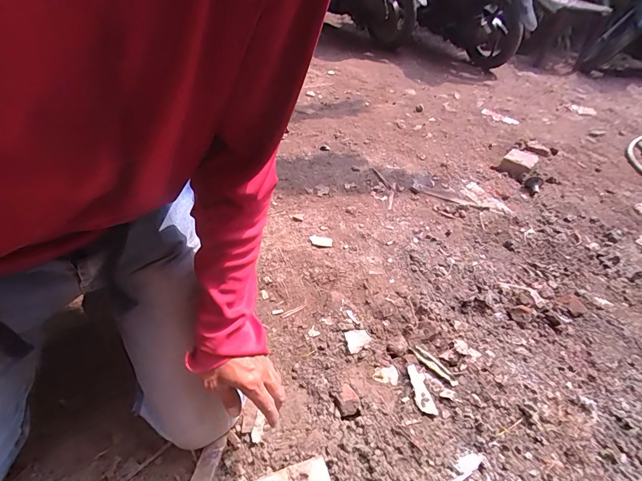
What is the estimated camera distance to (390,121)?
1613 millimetres

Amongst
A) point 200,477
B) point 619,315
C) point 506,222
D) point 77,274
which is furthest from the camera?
point 506,222

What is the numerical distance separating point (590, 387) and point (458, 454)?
1.110ft

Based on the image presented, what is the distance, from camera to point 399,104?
5.835 ft

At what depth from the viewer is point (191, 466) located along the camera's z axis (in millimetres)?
521

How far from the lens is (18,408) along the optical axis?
490 mm

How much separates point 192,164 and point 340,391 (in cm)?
46.8

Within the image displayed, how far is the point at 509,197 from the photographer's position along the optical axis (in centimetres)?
124.4

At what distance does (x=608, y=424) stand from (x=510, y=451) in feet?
0.71

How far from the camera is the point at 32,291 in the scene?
434mm

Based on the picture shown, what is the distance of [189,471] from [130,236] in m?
0.36

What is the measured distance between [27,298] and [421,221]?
92.8 centimetres

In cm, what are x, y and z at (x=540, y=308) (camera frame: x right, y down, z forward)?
(52.5, 16.2, 83.1)

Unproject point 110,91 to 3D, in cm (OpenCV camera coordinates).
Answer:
(-14.5, -10.3, 23.9)

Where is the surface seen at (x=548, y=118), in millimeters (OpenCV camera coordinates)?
(1321, -707, 2012)

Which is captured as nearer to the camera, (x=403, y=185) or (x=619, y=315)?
(x=619, y=315)

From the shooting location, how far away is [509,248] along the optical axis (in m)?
1.02

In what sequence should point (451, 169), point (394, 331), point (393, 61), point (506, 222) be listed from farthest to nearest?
point (393, 61)
point (451, 169)
point (506, 222)
point (394, 331)

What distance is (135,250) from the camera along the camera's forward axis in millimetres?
437

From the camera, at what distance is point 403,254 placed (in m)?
0.93

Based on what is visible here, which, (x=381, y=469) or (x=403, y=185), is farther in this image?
(x=403, y=185)

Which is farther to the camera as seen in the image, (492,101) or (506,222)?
(492,101)

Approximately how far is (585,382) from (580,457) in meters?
0.16
